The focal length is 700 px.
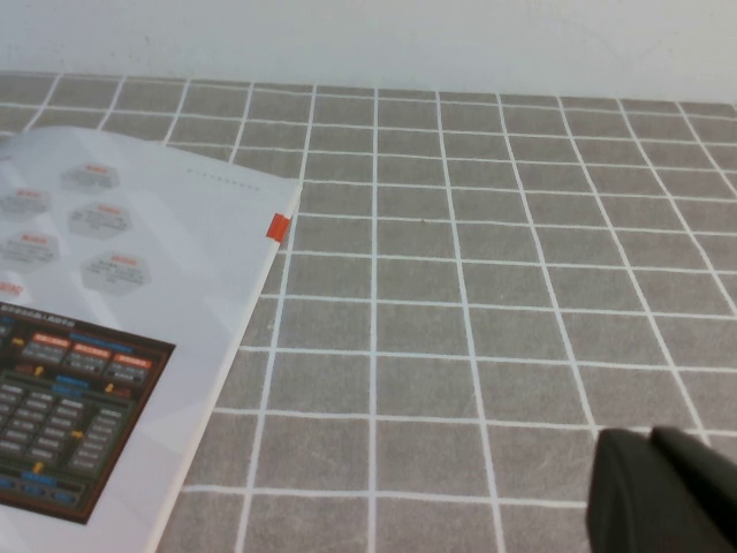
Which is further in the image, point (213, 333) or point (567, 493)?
point (213, 333)

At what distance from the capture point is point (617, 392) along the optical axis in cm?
33.1

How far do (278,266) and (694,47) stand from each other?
1.286 ft

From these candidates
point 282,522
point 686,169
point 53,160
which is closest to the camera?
point 282,522

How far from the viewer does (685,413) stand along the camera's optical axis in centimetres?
32.5

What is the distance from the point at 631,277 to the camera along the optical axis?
402 millimetres

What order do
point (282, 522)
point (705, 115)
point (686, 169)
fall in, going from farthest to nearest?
point (705, 115) > point (686, 169) > point (282, 522)

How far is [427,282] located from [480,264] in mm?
37

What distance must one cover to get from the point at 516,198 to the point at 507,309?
11.4cm

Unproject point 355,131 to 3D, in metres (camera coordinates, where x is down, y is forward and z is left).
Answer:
(-0.118, 0.515, 0.008)

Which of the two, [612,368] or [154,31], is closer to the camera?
[612,368]

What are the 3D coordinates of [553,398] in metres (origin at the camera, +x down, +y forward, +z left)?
(0.049, 0.325, -0.087)

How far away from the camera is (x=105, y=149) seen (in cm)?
46.4

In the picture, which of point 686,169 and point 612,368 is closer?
point 612,368

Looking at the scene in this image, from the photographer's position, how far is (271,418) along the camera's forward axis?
0.304m

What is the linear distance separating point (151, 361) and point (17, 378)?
5.4 cm

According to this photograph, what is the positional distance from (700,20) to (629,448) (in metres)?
0.536

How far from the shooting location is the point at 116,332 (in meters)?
0.331

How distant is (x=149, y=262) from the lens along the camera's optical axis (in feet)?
1.241

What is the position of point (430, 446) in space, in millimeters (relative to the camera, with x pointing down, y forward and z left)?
(66, 299, -27)

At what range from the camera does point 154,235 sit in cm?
39.6

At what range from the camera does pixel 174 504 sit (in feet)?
0.882

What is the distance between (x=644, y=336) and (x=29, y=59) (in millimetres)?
487
